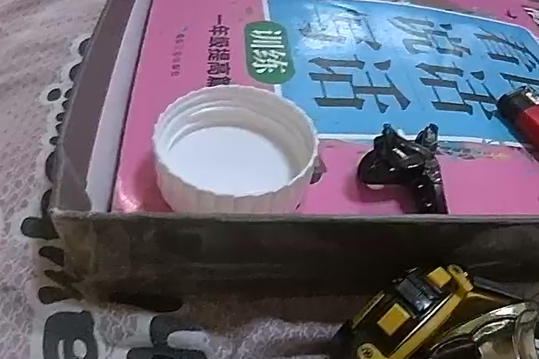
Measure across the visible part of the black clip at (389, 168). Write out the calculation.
Real size ≈ 2.7 cm
Endpoints: (357, 168), (440, 169)
Apparent size = √((440 − 357)² + (169 − 168)²) = 83 px
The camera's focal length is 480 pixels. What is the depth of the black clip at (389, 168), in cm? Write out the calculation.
Distance = focal length × real size / apparent size = 480 × 2.7 / 83 = 15.6 cm
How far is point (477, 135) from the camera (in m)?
0.18
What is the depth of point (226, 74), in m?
0.19
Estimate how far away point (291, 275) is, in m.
0.13
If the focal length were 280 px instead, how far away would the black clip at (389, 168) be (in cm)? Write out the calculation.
Distance = focal length × real size / apparent size = 280 × 2.7 / 83 = 9.1 cm
